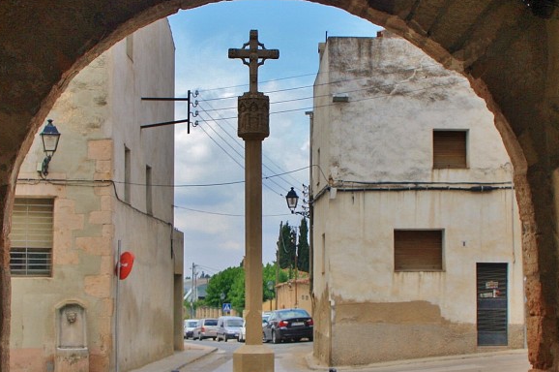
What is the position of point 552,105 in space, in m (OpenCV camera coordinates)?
(1.44, -0.42, 4.68)

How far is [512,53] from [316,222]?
60.4 ft

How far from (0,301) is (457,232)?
16416 millimetres

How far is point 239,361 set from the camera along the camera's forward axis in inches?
431

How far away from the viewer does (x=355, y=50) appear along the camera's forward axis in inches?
817

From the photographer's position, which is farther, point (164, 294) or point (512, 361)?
point (164, 294)

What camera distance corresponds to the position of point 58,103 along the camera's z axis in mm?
16306

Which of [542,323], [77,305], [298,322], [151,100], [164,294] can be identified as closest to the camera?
[542,323]

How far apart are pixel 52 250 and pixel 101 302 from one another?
1.32m

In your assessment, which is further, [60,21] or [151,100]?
[151,100]

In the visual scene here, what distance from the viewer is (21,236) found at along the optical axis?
1613 centimetres

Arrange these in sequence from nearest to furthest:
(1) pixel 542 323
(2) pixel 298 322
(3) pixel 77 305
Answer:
(1) pixel 542 323, (3) pixel 77 305, (2) pixel 298 322

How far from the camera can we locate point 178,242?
83.9 ft

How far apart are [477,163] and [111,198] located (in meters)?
8.59

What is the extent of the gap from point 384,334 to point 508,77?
15299 millimetres

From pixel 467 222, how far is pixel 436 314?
2.19 meters

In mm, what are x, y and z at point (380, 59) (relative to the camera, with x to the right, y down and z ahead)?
(2344, -2922, 20635)

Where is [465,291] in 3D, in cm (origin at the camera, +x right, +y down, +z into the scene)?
(414, 234, 1956)

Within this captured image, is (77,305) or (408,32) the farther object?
(77,305)

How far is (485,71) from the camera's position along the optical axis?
474cm

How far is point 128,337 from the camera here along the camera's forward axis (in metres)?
17.6

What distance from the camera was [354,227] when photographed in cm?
1978

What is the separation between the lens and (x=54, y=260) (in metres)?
15.9
